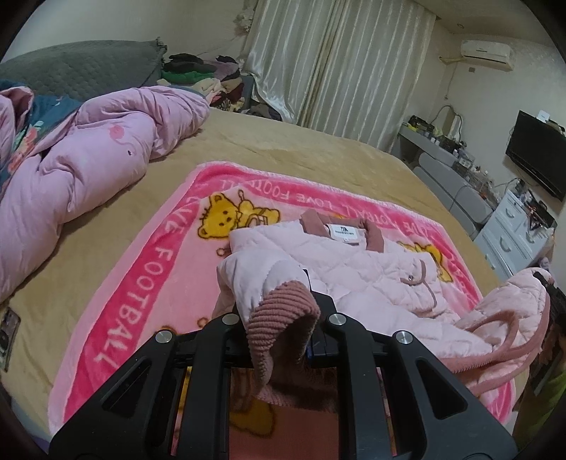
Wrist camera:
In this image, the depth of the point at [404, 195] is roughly 95.6 cm.
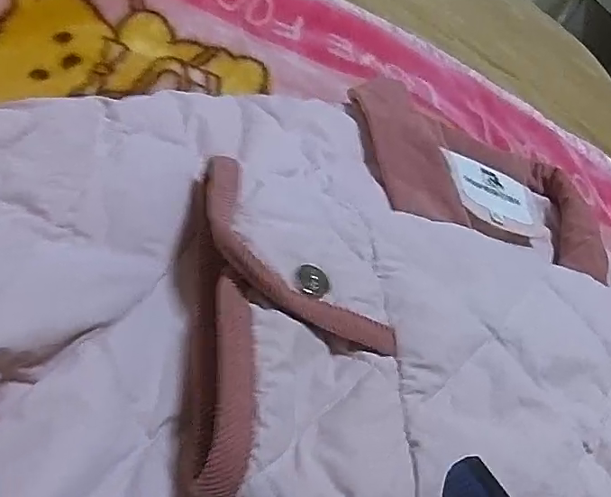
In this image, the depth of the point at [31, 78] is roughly 29.3 cm.
